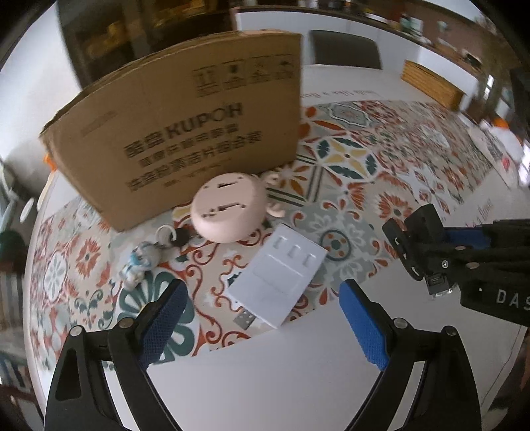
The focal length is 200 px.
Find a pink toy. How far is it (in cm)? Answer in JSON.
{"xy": [231, 205], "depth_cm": 16.8}
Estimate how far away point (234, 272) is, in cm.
17.3
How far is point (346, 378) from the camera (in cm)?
11.8
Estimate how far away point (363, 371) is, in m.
0.12
